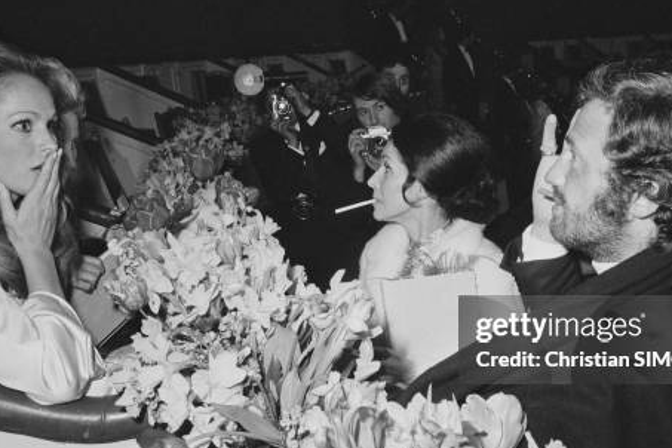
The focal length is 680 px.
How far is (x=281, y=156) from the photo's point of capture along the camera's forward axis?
8.29ft

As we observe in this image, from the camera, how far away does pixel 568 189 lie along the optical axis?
939mm

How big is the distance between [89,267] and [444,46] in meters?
1.72

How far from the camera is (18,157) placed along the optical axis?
4.11 ft

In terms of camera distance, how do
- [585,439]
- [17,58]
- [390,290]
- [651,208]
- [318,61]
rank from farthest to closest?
1. [318,61]
2. [17,58]
3. [390,290]
4. [651,208]
5. [585,439]

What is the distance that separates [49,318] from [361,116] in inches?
52.6

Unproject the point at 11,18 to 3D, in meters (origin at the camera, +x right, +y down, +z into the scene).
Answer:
(-1.85, -1.17, 4.04)

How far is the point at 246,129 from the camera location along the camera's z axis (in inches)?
105

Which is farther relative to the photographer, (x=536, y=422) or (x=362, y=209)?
(x=362, y=209)

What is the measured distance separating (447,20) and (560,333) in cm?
232

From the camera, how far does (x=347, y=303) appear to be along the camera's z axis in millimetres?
762

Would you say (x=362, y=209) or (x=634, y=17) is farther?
(x=634, y=17)

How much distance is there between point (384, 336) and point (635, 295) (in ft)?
1.28

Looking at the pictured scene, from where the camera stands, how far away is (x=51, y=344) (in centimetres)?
98

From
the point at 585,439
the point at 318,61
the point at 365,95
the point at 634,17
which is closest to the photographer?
the point at 585,439

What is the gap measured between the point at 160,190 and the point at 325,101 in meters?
0.98

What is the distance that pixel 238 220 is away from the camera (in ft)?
3.63

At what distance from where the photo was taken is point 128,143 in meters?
3.68

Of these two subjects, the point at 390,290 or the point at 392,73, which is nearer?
the point at 390,290

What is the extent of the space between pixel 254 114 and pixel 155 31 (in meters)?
2.37

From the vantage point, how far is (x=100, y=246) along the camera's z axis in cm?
206

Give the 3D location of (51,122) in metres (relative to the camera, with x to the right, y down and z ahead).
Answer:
(-0.53, -0.19, 1.32)

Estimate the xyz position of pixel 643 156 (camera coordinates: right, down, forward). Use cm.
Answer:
(40, -9, 87)
